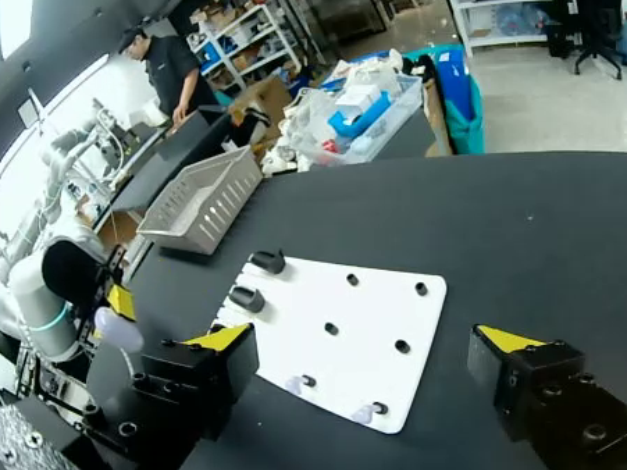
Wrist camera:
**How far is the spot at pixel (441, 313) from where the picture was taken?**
25.2 cm.

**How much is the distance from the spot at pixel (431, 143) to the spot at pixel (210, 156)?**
117.0 cm.

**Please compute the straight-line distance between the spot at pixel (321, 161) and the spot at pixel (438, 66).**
74.4 cm.

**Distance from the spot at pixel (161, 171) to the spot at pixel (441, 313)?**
162.6 cm.

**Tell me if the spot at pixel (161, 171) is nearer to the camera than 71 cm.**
No.

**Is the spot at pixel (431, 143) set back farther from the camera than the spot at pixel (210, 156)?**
No.

